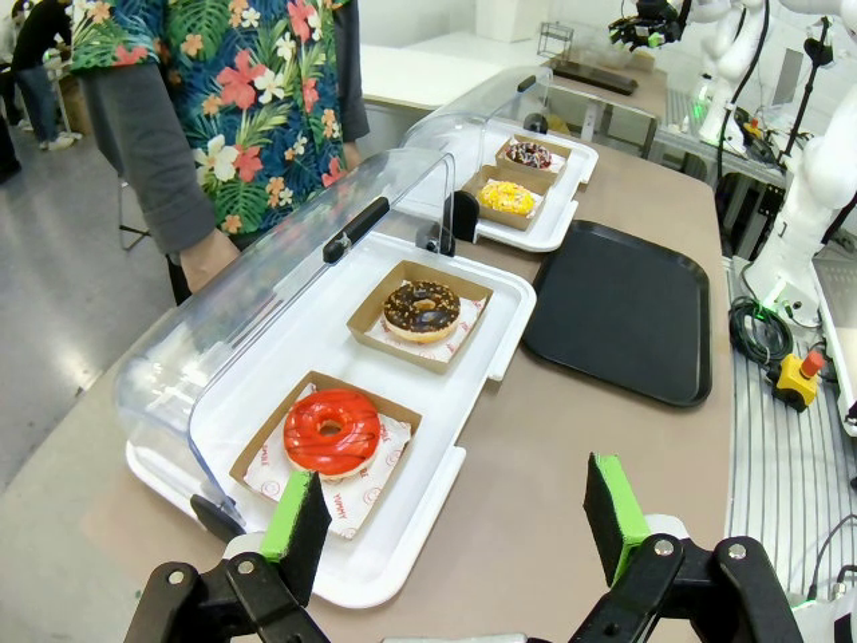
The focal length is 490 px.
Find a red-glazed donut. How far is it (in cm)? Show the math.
Location: (331, 432)
Edges: (284, 433), (379, 433)
Span in the image = 379 - 284 = 95 px
True span ≈ 9.1 cm
Distance = focal length * true span / span in the image = 490 * 9.1 / 95 = 46.9 cm
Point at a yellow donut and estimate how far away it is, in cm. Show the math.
Location: (504, 194)
Edges: (480, 191), (535, 202)
Span in the image = sqrt((535 - 480)^2 + (202 - 191)^2) = 56 px
True span ≈ 9.4 cm
Distance = focal length * true span / span in the image = 490 * 9.4 / 56 = 82.2 cm
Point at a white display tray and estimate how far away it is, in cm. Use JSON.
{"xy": [364, 569], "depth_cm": 38.2}
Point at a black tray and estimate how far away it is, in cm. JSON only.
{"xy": [620, 315], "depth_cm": 64.3}
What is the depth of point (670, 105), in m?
1.953
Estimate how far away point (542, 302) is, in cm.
65.2
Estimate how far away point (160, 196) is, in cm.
50.8
